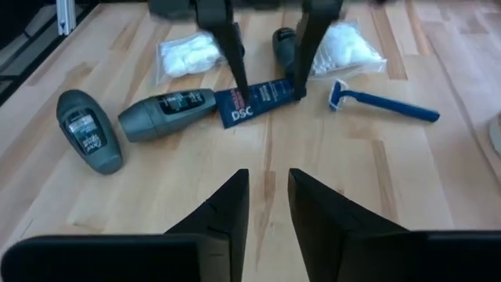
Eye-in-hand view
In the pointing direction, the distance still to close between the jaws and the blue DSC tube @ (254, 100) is 19.3 cm.
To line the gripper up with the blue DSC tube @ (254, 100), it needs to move 0.4 cm to the left.
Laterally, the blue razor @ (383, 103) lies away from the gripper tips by 13.9 cm to the right.
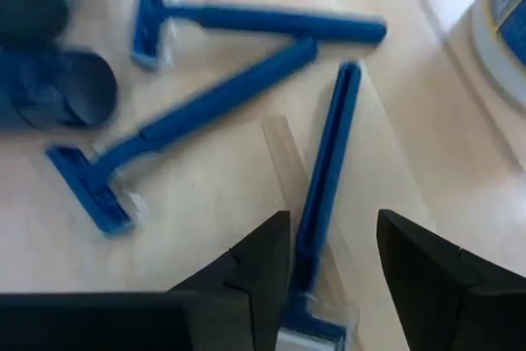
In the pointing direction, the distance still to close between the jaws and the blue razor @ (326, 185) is 1.7 cm.
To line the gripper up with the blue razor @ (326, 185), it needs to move 0.4 cm to the left.
